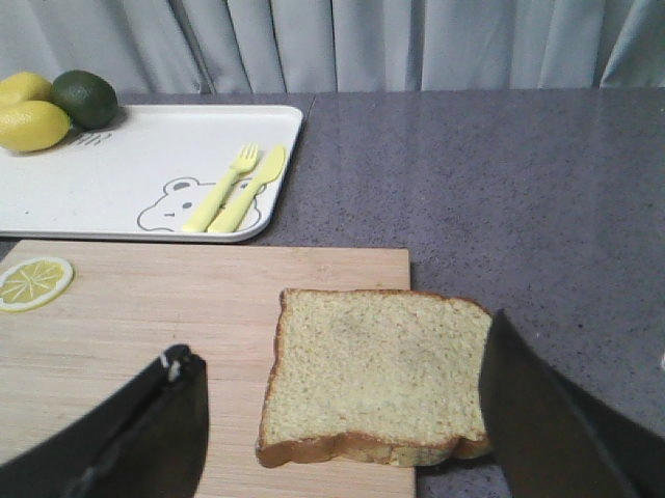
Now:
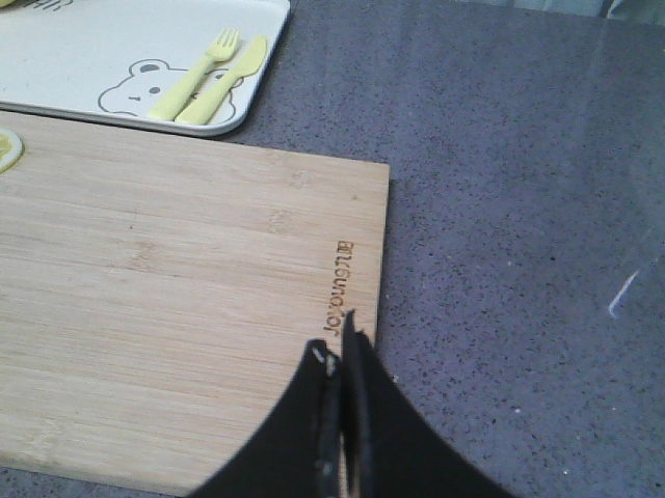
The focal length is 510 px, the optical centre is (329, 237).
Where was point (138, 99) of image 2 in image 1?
[173, 215]
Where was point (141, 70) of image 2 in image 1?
[174, 188]
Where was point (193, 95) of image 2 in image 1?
[222, 206]
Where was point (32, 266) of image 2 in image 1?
[86, 383]
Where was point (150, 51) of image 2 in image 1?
[181, 170]
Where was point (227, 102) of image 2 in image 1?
[252, 208]
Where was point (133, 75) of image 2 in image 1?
[167, 193]
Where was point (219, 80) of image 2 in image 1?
[244, 189]
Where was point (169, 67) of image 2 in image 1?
[199, 183]
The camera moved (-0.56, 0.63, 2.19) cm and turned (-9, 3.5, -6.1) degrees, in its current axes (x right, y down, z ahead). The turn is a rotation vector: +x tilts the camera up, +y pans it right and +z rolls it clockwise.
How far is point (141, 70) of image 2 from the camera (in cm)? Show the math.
Same point in image 1: (174, 188)
Lens distortion: small
With the camera's turn undone = (174, 188) rotated by (9, -3.5, 6.1) degrees = (145, 84)
Shift in y = 84 - 70 = 14 px
Pixels from centre = 84 - 237 = -153 px
Depth = (focal length * move down - pixels from centre * move ahead) / shift = (510 * 0.63 - (-153) * 2.19) / 14 = (321.3 - (-335.07)) / 14 = 656.37 / 14 = 46.9 cm
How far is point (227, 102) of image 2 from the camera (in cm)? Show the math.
Same point in image 1: (252, 208)
Lens distortion: small
With the camera's turn undone = (252, 208) rotated by (9, -3.5, 6.1) degrees = (226, 115)
Shift in y = 115 - 102 = 13 px
Pixels from centre = 115 - 237 = -122 px
Depth = (focal length * move down - pixels from centre * move ahead) / shift = (510 * 0.63 - (-122) * 2.19) / 13 = (321.3 - (-267.18)) / 13 = 588.48 / 13 = 45.3 cm
